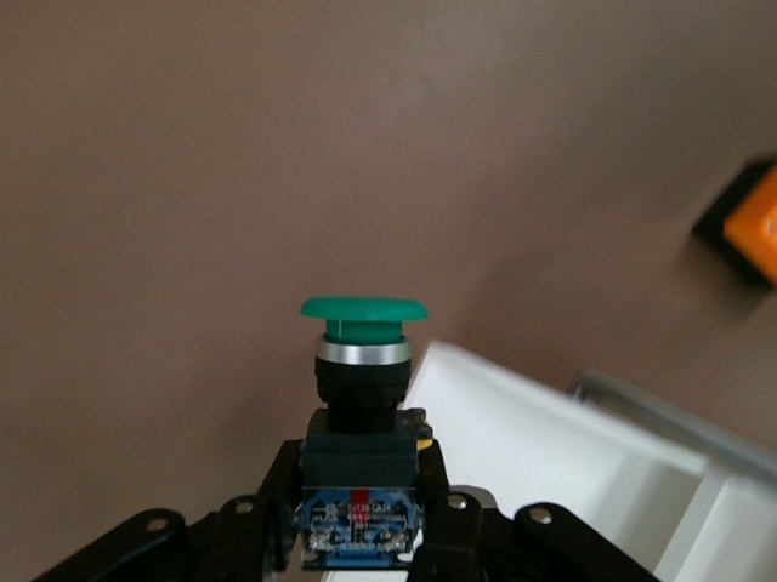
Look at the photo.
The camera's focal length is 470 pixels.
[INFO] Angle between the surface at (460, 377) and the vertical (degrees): 88
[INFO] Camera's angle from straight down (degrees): 9
